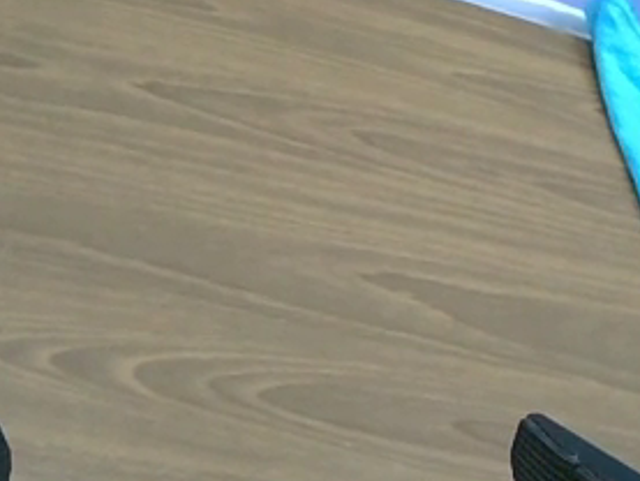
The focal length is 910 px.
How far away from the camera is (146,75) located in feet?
1.608

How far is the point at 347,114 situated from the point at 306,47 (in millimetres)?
52

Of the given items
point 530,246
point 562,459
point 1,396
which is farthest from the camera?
point 530,246

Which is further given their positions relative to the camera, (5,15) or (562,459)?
(5,15)

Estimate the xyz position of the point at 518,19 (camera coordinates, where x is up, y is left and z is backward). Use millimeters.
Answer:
(145, -131, -619)

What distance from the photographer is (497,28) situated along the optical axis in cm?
60.4

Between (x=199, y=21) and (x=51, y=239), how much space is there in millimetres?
173

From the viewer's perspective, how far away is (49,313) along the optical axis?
0.395m

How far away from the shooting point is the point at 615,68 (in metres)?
0.605

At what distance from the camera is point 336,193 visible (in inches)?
19.08

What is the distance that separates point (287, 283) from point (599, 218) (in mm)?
204

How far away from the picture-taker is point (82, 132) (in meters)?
0.455

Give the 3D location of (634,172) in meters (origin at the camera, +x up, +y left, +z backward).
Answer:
(0.041, -0.191, -0.562)

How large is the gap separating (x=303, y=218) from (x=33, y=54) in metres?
0.165

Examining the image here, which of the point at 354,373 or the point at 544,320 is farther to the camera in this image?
the point at 544,320

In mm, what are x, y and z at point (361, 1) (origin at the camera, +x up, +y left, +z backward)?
(147, -25, -577)

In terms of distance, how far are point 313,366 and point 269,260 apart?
0.060 metres

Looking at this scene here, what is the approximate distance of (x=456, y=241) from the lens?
491mm

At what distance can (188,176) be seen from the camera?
1.512ft

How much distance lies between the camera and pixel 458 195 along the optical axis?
1.676ft

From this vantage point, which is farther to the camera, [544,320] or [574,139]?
[574,139]

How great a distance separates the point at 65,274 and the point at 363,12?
10.47 inches

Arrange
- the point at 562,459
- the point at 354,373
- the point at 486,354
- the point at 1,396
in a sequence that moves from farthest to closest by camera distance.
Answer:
the point at 486,354
the point at 354,373
the point at 1,396
the point at 562,459
